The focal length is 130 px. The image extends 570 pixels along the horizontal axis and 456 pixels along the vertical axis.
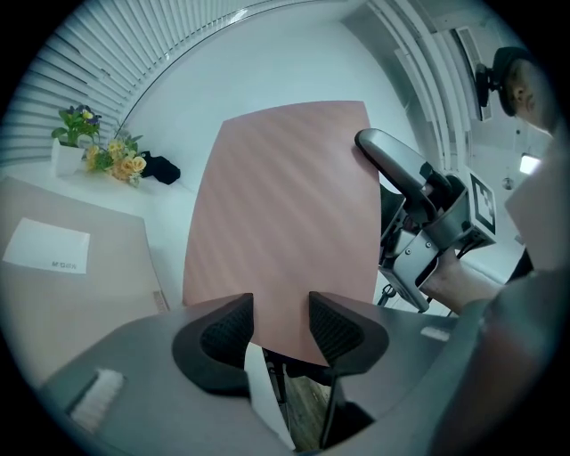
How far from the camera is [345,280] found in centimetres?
10.1

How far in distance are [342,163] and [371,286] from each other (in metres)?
0.114

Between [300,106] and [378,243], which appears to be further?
[300,106]

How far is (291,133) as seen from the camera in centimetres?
12.9

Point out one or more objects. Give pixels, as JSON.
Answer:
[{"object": "flat box", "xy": [70, 286]}]

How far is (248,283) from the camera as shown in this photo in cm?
11.6

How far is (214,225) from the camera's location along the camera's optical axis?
133 mm

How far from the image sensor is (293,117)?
0.432 feet

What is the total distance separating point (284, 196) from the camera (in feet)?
0.399

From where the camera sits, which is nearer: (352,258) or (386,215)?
(352,258)

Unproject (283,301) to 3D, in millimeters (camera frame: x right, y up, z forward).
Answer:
(-2, -66, 108)

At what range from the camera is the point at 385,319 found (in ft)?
0.158

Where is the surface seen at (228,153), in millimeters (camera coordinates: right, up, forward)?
(-70, 88, 143)

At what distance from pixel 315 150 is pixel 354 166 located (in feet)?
0.133

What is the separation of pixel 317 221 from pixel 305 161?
0.060 meters

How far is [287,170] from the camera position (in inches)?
4.91

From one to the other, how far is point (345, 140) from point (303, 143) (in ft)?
0.165
